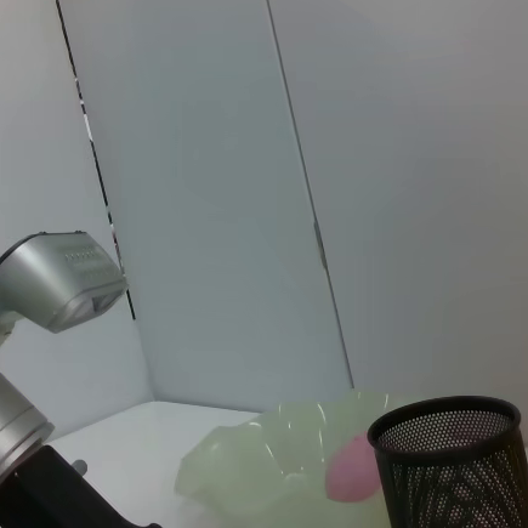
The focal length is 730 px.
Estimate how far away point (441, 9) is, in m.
0.575
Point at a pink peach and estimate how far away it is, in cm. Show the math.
Location: (347, 473)
Endpoints: (344, 446), (357, 502)
Apparent span = sqrt((357 - 344)^2 + (502 - 446)^2) = 57 px
Real span: about 4.0 cm
Distance = focal length * real span / apparent span = 730 * 4.0 / 57 = 51.2 cm
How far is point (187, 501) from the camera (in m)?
0.652
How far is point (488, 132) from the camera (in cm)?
56.9
